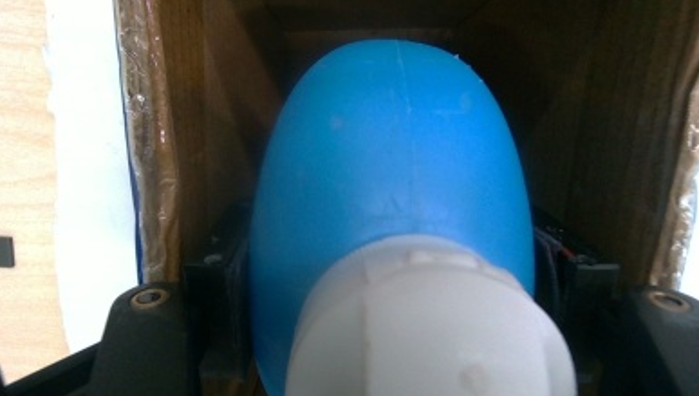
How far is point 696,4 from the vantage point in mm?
67

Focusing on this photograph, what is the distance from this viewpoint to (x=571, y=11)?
4.11 inches

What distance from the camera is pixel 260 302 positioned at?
0.250ft

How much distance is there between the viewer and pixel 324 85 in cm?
8.0

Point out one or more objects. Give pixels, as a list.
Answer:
- white cap (427, 335)

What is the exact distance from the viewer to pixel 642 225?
0.07 m

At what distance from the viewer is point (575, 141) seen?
3.68 inches

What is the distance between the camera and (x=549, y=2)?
0.380 ft

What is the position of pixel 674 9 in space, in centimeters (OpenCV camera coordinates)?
(5.8, -3.4, 7.1)

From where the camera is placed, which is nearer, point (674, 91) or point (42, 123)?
point (674, 91)

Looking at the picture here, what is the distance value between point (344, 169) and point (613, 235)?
5.0 cm

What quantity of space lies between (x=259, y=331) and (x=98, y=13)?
0.728 feet

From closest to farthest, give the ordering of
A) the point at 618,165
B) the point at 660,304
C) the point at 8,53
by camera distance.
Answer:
1. the point at 660,304
2. the point at 618,165
3. the point at 8,53

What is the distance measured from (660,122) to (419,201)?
0.05m

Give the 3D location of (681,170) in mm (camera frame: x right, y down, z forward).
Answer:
(59, -5, 70)

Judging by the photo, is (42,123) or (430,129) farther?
(42,123)

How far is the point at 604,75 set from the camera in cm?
9.1

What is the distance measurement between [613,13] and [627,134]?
0.03m
